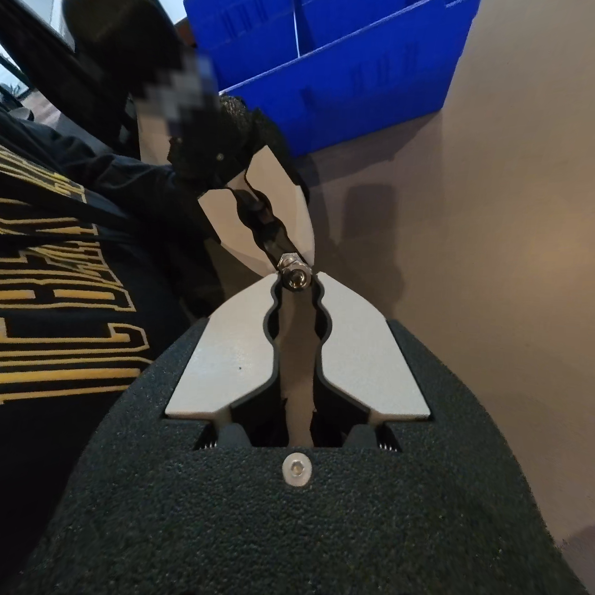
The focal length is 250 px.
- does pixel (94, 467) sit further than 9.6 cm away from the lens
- no
